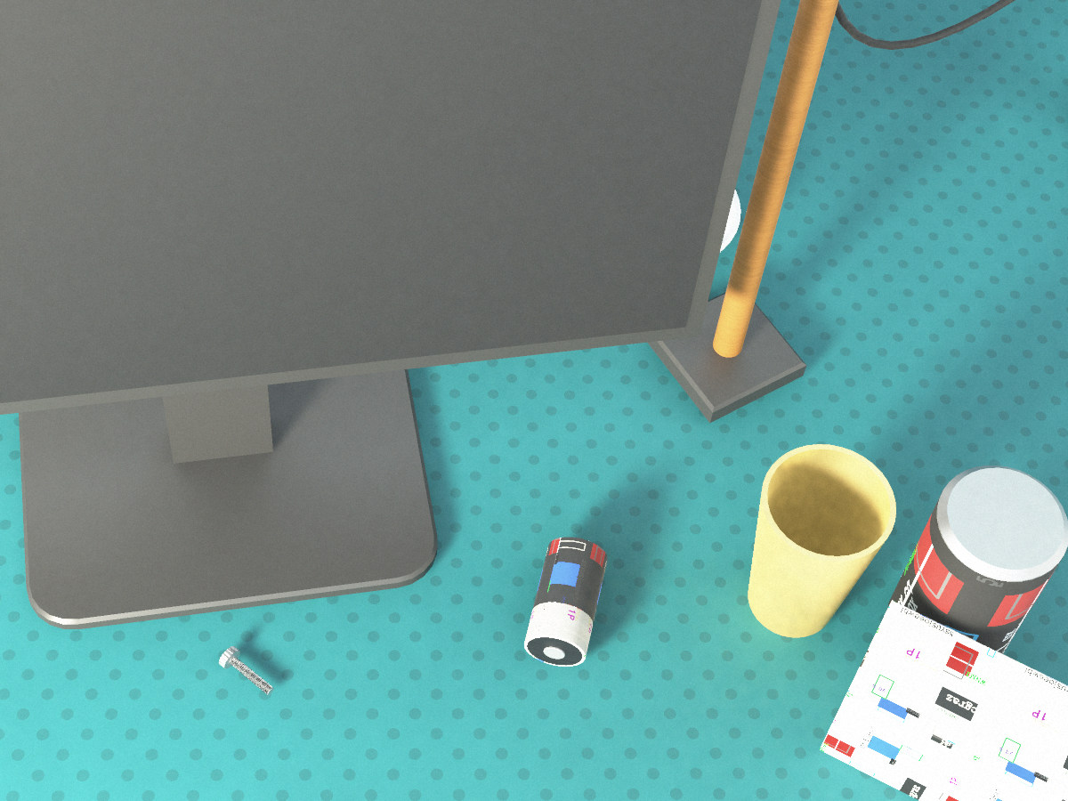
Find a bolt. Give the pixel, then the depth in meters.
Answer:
(234, 661), 0.991 meters

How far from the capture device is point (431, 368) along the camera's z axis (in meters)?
1.111

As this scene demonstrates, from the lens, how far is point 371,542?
103.4 cm

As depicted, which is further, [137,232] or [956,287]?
[956,287]

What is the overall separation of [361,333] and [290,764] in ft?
0.731

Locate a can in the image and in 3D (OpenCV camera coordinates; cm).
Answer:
(985, 554), at (22.0, 7.5, 92.6)

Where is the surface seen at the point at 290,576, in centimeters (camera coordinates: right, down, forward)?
(-13.0, 9.4, 101.9)

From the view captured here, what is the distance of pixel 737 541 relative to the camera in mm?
1061

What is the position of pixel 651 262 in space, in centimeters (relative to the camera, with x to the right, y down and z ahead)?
(5.9, -7.0, 95.9)

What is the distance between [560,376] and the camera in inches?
43.88

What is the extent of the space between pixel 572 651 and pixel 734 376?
0.680 ft

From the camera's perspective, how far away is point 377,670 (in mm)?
1003

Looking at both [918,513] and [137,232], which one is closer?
[137,232]

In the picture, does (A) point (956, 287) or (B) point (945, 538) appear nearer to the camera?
(B) point (945, 538)

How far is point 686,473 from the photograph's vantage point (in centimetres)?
108.4

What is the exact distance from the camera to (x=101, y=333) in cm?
92.5

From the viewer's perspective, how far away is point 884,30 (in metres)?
1.290

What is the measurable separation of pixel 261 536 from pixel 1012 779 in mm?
410

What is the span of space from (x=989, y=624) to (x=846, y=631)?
9.5 cm
